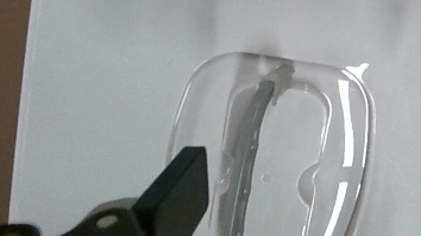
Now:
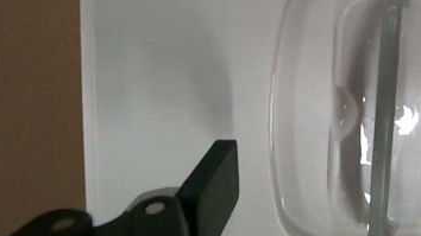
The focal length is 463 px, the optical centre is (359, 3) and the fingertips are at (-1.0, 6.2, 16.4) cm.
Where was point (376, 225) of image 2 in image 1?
out of view
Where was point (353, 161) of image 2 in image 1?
[229, 212]
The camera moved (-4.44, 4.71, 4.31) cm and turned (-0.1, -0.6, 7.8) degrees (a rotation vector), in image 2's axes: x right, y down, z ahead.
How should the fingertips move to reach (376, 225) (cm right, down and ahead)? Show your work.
Same point in image 1: out of view, so can't triangulate
Depth ≈ 16.4 cm
Right of the camera = (x − centre x) × depth / focal length = (376 − 359) × 16.4 / 463 = 0.6 cm
Down from the camera = (y − centre y) × depth / focal length = (225 − 3) × 16.4 / 463 = 7.9 cm
From the fingertips = (right, down, depth) − fingertips = (0.6, 7.9, 16.4) − (-1.0, 6.2, 16.4) = (1.6, 1.7, 0.0) cm
Between the fingers? maybe
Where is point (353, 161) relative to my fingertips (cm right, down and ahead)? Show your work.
Same point in image 1: (229, 212)
Lens distortion: small
Without the rotation = (229, 212) rotated by (0.1, 0.6, -7.8) degrees = (264, 226)
Disparity in x = 264 − 353 = -89 px
Pixels from centre = 264 − 359 = -95 px
Depth = (focal length × move right − pixels from centre × move ahead) / disparity = (463 × (-4.44) − (-95) × 4.31) / (-89) = (-2055.72 − (-409.45)) / (-89) = -1646.27 / (-89) = 18.5 cm
Right of the camera = (x − centre x) × depth / focal length = (353 − 359) × 18.5 / 463 = -0.2 cm
Down from the camera = (y − centre y) × depth / focal length = (161 − 3) × 18.5 / 463 = 6.3 cm
From the fingertips = (right, down, depth) − fingertips = (-0.2, 6.3, 18.5) − (-1.0, 6.2, 16.4) = (0.8, 0.1, 2.1) cm
Between the fingers? no
